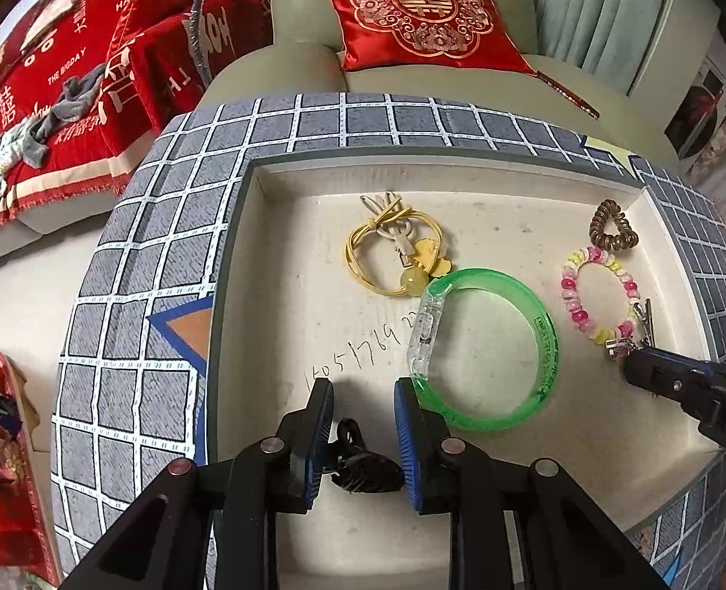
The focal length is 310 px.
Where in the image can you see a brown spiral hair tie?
(613,226)

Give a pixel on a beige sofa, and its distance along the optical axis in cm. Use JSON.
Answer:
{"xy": [281, 61], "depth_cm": 40.7}

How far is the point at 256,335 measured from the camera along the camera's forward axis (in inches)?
5.45

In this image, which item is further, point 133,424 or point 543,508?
point 133,424

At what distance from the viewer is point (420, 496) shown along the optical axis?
0.064 metres

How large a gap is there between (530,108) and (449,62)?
0.648 ft

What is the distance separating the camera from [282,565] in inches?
3.72

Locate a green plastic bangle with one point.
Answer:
(541, 346)

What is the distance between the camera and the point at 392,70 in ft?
1.549

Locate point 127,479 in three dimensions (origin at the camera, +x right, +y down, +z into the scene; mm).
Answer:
(-131, 100, 110)

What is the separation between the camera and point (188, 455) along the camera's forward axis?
0.389ft

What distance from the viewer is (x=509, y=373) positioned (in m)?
0.130

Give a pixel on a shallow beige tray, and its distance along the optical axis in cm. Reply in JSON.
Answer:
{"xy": [281, 346], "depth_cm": 13.8}

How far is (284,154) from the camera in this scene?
15.2 centimetres

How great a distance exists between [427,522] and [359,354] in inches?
3.27

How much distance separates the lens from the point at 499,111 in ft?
0.772

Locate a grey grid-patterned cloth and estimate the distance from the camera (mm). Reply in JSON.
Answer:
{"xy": [126, 286], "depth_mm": 160}

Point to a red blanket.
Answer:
(44, 58)

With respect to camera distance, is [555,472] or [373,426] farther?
[373,426]

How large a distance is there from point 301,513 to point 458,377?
9.1cm

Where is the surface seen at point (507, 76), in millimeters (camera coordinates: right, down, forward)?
(289, -443, 455)

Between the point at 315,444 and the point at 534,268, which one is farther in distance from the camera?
the point at 534,268

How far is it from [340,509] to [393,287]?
0.106m
